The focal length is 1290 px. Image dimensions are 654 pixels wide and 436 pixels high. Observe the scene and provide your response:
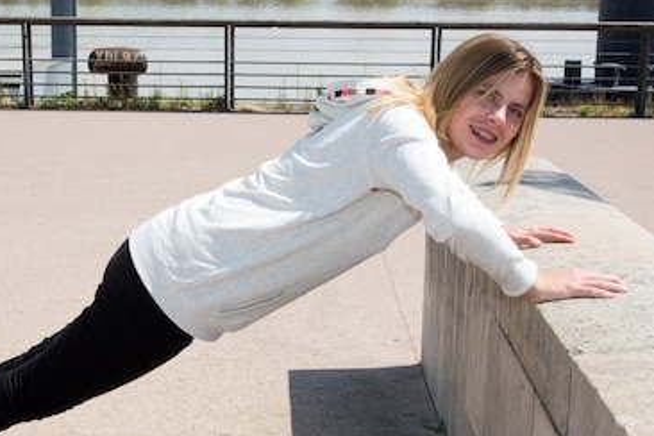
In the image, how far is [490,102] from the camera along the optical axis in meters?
3.07

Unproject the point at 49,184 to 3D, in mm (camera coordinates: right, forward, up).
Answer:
(-1967, 9046, 236)

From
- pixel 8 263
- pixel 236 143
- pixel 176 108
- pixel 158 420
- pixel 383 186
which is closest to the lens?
pixel 383 186

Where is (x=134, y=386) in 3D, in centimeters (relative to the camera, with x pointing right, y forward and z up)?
(-72, 479, -63)

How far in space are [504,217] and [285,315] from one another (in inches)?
82.3

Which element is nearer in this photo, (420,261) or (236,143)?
(420,261)

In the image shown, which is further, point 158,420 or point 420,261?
point 420,261

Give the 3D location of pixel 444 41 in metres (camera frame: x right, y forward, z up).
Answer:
(1.47, 16.48, 2.22)

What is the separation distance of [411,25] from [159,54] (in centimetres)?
2218

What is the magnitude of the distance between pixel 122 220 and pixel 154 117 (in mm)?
6045

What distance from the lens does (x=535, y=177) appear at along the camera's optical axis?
480 centimetres

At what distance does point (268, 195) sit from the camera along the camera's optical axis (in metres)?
2.98

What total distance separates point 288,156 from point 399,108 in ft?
1.00

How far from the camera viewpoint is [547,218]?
3.89 meters

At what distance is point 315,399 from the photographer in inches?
187

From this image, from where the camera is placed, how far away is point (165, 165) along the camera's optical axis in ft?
33.1

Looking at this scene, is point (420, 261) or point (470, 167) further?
point (420, 261)

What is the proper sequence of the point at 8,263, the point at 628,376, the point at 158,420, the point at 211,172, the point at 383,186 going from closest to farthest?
the point at 628,376, the point at 383,186, the point at 158,420, the point at 8,263, the point at 211,172

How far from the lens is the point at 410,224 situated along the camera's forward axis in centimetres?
301

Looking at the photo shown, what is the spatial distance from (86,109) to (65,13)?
6797mm

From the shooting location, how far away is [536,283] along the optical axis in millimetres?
2929

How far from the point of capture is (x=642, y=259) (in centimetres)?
334

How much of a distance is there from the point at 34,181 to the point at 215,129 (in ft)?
11.9
